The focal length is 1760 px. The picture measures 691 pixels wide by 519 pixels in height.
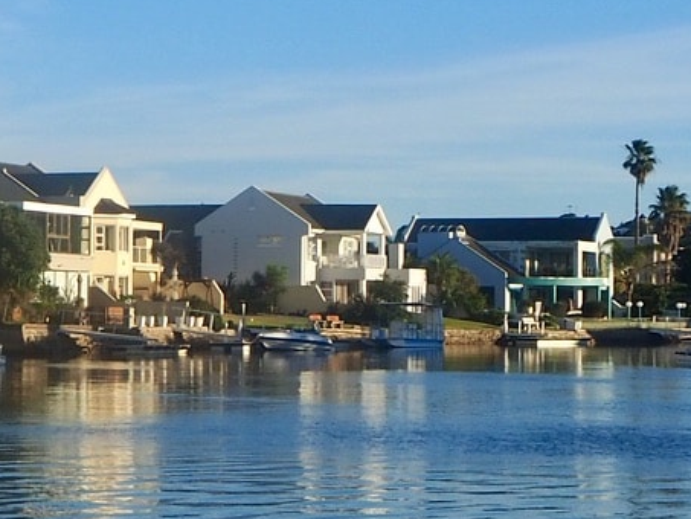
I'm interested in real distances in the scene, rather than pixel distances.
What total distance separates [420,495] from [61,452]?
9338 millimetres

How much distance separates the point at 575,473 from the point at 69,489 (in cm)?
1053

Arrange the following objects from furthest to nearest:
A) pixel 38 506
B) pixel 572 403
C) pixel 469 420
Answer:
pixel 572 403 → pixel 469 420 → pixel 38 506

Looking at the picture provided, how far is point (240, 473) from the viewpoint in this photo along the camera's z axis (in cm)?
3327

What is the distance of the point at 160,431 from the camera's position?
42.6 m

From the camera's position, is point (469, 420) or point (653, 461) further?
point (469, 420)

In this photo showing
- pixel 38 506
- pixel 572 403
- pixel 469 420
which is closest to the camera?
pixel 38 506

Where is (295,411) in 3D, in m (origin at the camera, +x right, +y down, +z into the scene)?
(-1.49, 4.45, 51.83)

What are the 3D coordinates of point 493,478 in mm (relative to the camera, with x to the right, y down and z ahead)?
(2789, 4139, 33775)

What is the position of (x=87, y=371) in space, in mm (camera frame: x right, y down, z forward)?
(-10548, 4594, 71760)

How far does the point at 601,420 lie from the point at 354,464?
1707 cm

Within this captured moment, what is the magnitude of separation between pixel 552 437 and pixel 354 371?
36.3 m

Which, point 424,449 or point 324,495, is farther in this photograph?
point 424,449

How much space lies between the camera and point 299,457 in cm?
3731

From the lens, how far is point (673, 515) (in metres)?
28.8

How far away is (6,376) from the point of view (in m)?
68.5

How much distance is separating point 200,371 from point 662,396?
20.2 metres

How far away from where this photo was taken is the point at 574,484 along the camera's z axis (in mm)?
33046

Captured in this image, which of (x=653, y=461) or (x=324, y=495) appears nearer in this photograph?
(x=324, y=495)

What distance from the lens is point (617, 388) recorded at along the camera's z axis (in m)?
70.5

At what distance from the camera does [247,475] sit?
1301 inches

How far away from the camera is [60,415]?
47130mm

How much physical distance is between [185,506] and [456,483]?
6.63 metres
